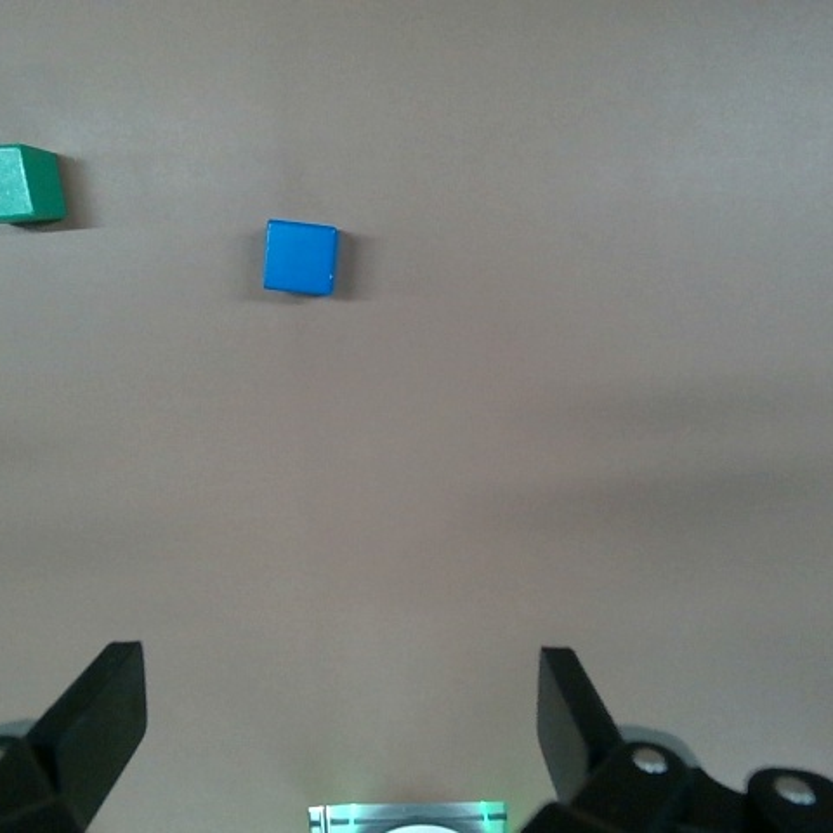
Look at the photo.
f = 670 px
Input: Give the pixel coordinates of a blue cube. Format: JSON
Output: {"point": [301, 257]}
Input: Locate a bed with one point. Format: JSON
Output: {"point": null}
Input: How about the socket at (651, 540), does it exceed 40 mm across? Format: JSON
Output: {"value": null}
